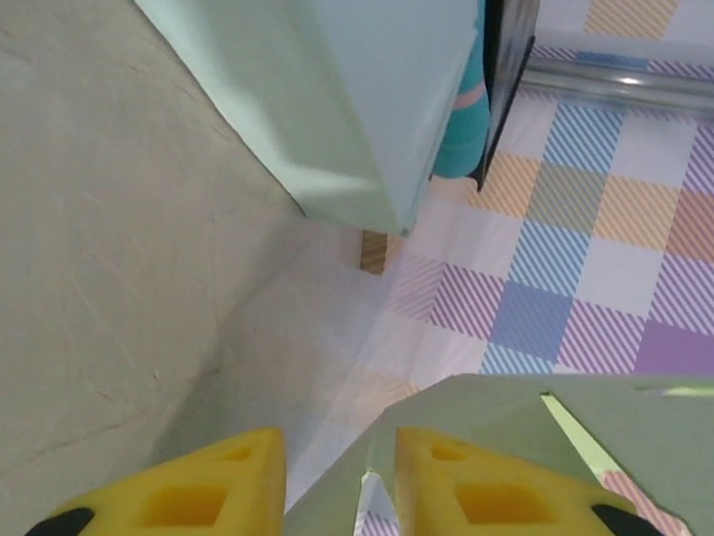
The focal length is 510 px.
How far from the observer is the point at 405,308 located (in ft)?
1.557

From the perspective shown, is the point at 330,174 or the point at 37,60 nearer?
the point at 37,60

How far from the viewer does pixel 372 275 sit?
13.10 inches

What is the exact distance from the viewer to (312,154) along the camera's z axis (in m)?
0.148

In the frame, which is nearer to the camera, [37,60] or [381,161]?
[37,60]

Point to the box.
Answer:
[513, 429]

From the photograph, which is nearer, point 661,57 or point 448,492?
point 448,492

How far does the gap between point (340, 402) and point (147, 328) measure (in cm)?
23.0

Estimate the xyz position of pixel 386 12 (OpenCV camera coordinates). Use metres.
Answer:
(0.007, -0.061, 0.120)

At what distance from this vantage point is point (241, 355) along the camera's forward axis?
19.1cm

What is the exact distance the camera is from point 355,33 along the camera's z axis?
10.7cm

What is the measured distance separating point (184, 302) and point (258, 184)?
4.7cm

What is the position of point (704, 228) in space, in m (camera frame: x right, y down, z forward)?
(0.441, -0.051, 0.660)

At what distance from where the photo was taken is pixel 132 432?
0.461 ft

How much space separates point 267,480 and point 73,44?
0.276 feet

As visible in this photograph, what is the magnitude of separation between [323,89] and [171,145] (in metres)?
0.041

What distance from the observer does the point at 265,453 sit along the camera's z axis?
77 mm

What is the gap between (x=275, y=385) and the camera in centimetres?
23.1
